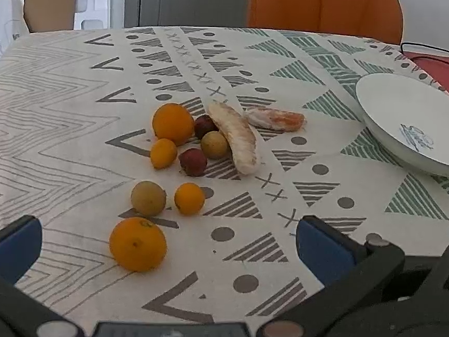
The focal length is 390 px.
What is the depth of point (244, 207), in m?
0.315
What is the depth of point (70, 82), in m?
0.457
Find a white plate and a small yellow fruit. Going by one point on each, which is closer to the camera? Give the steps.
White plate: pixel (426, 128), depth ≈ 43.2 cm
Small yellow fruit: pixel (147, 196), depth ≈ 29.2 cm
Comparison: 29.2 < 43.2
Closer: small yellow fruit
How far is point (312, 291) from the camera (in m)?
0.247
